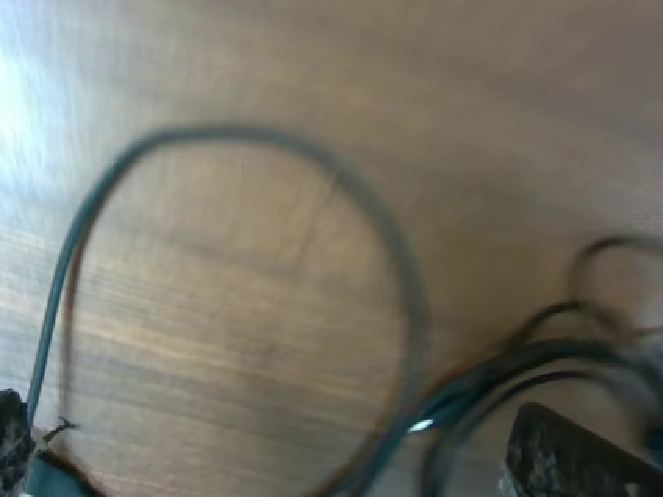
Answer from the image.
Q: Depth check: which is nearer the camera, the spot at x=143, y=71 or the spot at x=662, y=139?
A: The spot at x=143, y=71.
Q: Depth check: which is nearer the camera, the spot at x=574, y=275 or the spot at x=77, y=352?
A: The spot at x=77, y=352.
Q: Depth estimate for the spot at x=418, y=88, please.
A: 0.215m.
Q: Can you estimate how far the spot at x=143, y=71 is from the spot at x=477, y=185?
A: 0.146m.
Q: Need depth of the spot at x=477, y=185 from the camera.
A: 0.225m.
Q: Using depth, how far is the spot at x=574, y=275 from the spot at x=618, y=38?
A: 0.105m.
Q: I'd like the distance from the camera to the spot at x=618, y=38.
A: 0.232m.
